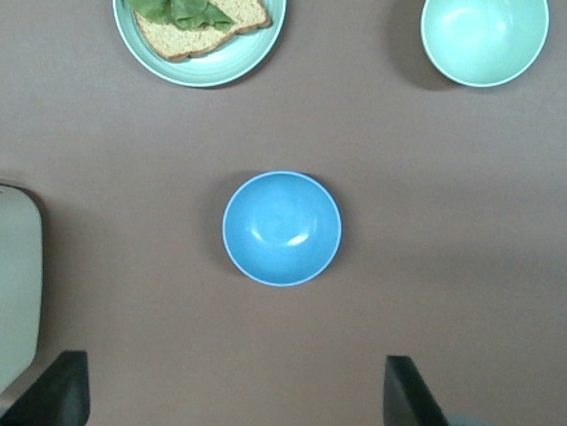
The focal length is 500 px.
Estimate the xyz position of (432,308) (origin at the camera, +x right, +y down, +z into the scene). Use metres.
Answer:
(0.188, 0.120, 0.646)

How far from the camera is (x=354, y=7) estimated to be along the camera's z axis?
583 millimetres

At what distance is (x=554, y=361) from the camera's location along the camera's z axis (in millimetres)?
655

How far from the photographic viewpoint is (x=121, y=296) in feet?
2.131

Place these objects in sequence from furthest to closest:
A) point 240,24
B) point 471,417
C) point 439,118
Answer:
point 471,417 → point 439,118 → point 240,24

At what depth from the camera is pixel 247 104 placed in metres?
0.606

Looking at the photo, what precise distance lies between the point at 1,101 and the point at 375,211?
1.580 ft

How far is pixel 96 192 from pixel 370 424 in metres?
0.465

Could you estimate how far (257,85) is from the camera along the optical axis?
601 millimetres

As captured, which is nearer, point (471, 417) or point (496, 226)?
point (496, 226)

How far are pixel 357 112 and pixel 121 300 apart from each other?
383 millimetres

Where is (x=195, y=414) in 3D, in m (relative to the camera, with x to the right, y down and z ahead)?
(-0.118, 0.268, 0.676)

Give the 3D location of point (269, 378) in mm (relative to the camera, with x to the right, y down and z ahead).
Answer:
(-19, 216, 666)

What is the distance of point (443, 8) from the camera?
1.854 ft

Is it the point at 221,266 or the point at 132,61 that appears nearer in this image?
the point at 132,61

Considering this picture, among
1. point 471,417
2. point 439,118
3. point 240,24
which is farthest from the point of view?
point 471,417

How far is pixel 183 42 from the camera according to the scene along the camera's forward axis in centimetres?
57.1

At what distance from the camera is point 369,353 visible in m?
0.658

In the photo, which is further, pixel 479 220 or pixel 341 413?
pixel 341 413

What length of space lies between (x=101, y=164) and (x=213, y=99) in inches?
6.37

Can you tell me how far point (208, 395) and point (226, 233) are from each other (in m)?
0.232

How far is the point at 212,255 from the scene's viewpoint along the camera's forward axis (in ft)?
2.100

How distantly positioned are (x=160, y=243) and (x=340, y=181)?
24.0 centimetres
